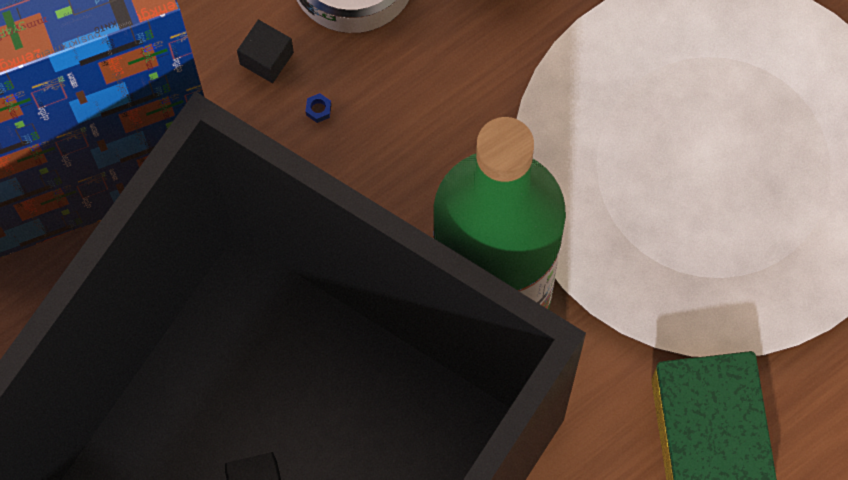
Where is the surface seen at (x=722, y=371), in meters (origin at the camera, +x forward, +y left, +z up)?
(1.376, -0.187, -0.082)

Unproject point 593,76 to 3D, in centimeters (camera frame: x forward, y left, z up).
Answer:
(146.8, -11.3, 10.9)

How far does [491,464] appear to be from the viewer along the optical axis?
1177mm

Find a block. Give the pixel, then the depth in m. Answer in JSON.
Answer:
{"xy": [265, 51], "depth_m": 1.457}

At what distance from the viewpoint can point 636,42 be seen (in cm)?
147.5

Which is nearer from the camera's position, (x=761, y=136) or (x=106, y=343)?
(x=106, y=343)

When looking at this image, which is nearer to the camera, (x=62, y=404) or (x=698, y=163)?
(x=62, y=404)

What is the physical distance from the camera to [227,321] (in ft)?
4.679

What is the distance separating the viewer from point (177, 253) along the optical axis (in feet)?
4.416

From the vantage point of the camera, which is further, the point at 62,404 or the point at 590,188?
the point at 590,188

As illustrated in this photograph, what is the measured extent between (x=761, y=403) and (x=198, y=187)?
0.375 meters

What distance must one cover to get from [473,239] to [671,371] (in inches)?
8.39

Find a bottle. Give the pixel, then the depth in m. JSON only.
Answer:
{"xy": [504, 210], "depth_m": 1.201}

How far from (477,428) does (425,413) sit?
0.035 metres

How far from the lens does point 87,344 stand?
4.205 feet

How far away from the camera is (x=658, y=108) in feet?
4.814

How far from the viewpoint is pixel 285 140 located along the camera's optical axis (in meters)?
1.466

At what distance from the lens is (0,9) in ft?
3.922

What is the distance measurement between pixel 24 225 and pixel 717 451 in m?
0.462
